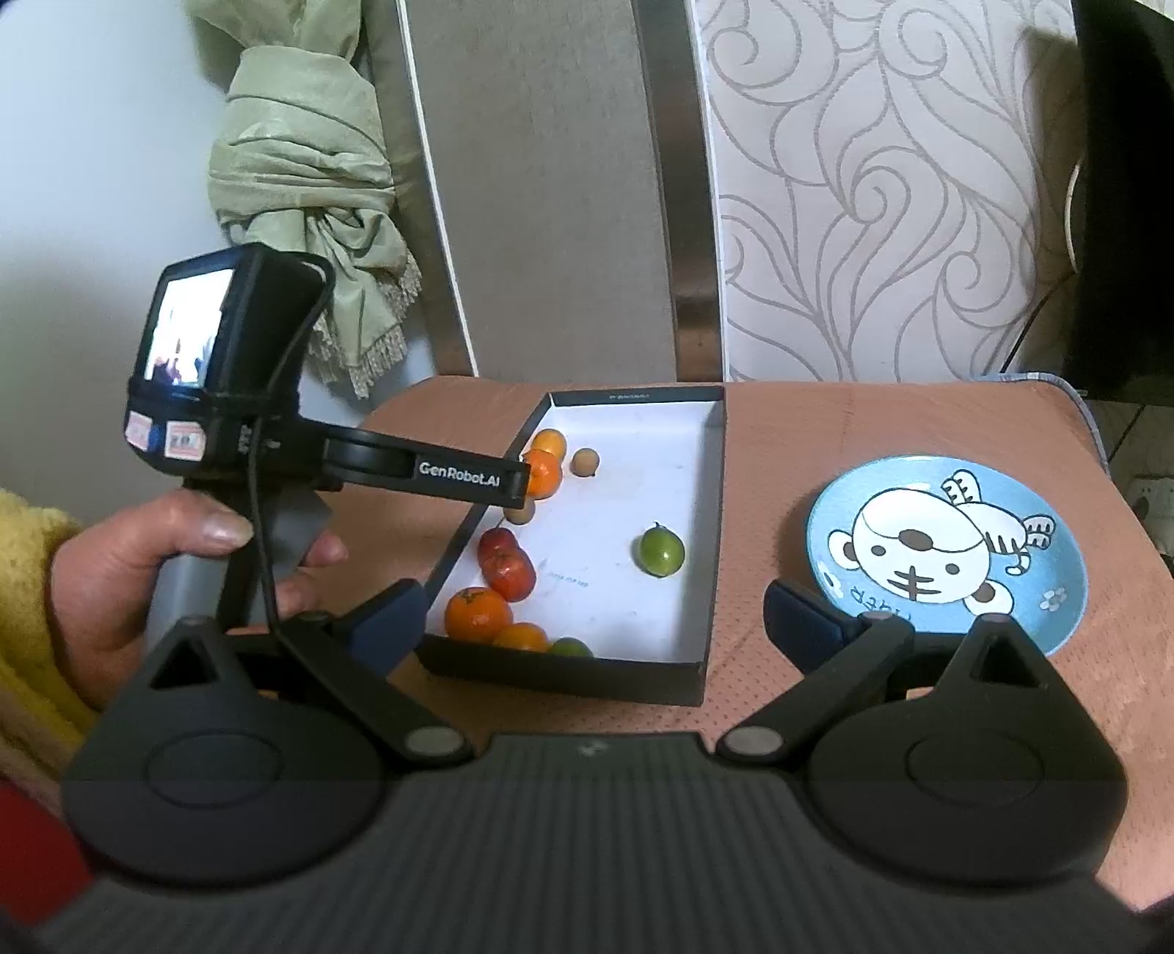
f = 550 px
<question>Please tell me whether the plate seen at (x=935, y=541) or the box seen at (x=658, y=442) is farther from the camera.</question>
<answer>box</answer>
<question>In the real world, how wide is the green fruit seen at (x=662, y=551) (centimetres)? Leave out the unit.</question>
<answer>3.2</answer>
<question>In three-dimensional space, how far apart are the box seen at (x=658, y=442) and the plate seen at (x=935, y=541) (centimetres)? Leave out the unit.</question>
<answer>25.9</answer>
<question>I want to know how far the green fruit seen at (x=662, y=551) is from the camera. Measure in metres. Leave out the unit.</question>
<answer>0.344</answer>
